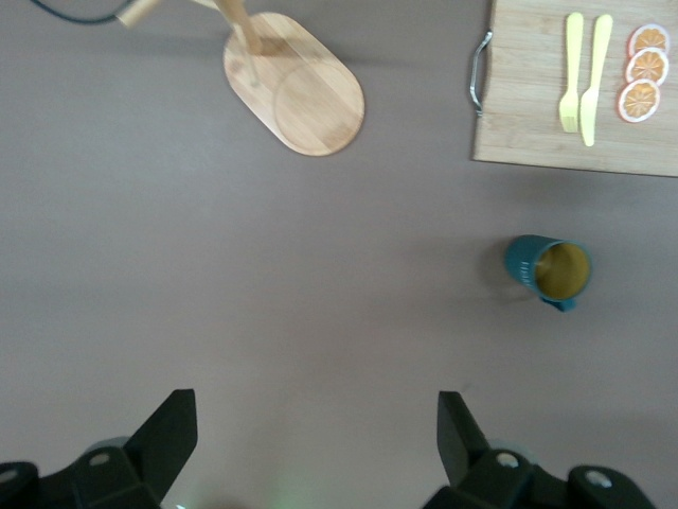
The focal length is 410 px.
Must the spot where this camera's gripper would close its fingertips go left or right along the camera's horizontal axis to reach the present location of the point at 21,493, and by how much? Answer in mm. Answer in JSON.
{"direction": "left", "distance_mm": 63}

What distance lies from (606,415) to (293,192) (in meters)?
0.63

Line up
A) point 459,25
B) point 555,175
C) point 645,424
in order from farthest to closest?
point 645,424
point 555,175
point 459,25

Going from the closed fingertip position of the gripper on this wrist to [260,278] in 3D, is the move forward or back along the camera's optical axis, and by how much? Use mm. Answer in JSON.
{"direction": "forward", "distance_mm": 467}

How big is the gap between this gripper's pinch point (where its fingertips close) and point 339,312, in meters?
0.48

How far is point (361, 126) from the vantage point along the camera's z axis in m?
0.60

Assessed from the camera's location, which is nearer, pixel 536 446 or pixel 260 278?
pixel 260 278

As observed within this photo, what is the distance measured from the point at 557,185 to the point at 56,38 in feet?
2.47

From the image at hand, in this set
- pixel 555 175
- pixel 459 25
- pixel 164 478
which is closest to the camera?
pixel 164 478

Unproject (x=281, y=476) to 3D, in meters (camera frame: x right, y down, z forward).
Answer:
(-0.103, 0.365, 0.686)

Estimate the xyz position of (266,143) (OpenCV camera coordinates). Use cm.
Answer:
(-11.1, -16.9, 60.0)

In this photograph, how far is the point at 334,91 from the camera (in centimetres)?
58.0

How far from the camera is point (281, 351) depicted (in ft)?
2.13

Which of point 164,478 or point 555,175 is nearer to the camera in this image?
point 164,478

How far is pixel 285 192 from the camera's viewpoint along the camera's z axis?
61.2 centimetres

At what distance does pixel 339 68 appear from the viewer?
57.5cm

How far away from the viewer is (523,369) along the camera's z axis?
665 millimetres

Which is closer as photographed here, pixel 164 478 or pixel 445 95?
pixel 164 478

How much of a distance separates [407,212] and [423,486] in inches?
18.27

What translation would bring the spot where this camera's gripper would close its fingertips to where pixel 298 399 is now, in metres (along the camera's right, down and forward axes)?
(-0.061, 0.165, 0.500)

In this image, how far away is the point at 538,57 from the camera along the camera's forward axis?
1.876 feet

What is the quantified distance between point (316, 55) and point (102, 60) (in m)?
0.30

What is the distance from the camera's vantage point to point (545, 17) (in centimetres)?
56.3

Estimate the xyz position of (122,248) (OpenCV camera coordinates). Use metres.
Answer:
(-0.334, -0.016, 0.619)

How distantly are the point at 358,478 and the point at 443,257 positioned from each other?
15.72 inches

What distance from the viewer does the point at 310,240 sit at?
62.3 cm

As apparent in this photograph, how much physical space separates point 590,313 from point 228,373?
1.927ft
